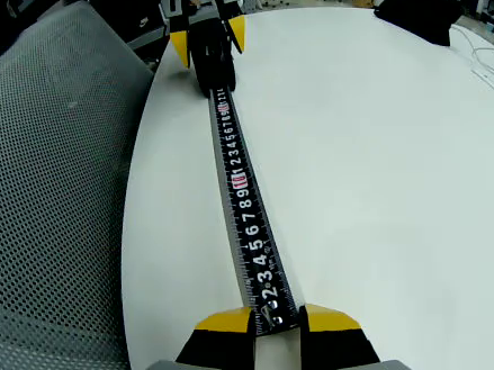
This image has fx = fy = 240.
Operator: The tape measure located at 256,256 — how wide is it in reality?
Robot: Around 2.7 cm
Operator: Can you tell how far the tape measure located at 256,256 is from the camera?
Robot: Around 13.5 cm
